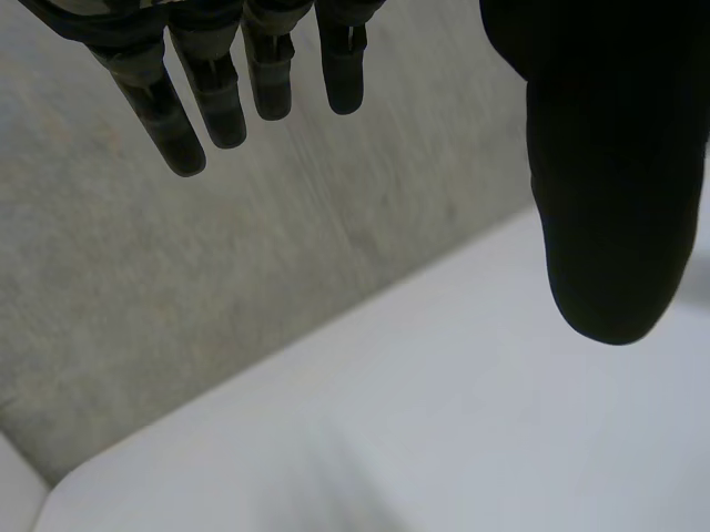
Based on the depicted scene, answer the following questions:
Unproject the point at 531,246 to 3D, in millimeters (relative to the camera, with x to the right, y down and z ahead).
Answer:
(298, -39, 735)

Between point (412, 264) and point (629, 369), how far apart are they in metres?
0.417

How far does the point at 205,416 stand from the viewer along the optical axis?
62.0 centimetres

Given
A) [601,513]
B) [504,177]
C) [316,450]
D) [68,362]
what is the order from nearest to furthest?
[601,513]
[316,450]
[68,362]
[504,177]

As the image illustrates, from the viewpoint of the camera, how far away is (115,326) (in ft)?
2.079

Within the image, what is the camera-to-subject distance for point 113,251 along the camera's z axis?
616 mm

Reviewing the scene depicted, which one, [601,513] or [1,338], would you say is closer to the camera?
[601,513]

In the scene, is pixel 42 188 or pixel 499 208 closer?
pixel 42 188

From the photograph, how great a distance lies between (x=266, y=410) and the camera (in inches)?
22.38

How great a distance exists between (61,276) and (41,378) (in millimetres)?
150

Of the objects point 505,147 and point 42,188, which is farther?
point 505,147

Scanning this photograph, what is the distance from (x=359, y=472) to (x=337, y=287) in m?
0.386

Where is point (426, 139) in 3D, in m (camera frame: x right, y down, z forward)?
(0.124, -0.230, 0.766)

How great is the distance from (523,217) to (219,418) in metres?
0.645

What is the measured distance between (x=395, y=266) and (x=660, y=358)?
436mm

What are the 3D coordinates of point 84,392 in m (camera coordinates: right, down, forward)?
(-0.398, 0.181, 0.633)

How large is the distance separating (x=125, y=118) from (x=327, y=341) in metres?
0.433

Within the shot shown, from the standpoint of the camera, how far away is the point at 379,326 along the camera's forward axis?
66.7 centimetres

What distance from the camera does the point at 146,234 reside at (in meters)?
0.629

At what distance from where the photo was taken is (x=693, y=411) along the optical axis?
0.368 meters

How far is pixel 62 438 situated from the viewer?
63.2cm

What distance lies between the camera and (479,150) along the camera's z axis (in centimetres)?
80.9

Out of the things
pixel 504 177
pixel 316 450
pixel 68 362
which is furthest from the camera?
pixel 504 177
